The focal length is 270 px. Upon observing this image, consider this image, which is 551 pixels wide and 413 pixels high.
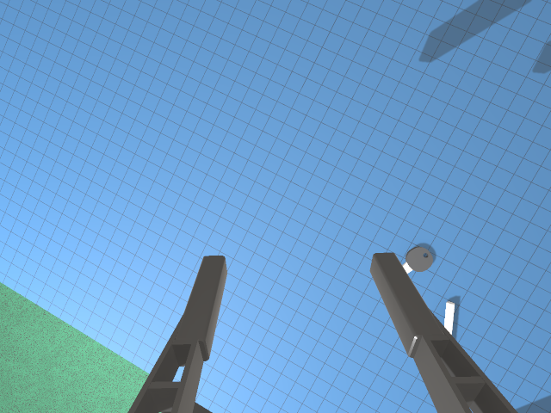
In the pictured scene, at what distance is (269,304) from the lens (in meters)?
0.235

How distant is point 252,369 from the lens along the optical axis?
23.9cm

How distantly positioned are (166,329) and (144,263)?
64mm

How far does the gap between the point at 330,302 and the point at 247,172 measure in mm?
133

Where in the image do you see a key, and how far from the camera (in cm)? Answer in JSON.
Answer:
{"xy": [417, 260], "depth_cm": 21.7}

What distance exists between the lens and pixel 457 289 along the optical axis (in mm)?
217

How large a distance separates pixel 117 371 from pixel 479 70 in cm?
144.6

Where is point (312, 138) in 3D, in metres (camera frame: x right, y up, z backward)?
(0.032, 0.057, -0.228)

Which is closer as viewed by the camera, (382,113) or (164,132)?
(382,113)

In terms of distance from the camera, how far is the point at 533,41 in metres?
0.206

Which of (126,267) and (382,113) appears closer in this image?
(382,113)

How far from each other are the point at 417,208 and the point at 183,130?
0.693 feet

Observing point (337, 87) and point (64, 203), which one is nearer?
point (337, 87)

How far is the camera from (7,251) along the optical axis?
0.265 metres

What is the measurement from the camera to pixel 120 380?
1109mm

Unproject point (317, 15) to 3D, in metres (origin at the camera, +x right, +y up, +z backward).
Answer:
(0.035, 0.160, -0.225)

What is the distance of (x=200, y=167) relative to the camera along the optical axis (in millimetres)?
240

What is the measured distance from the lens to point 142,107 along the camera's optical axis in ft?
0.803
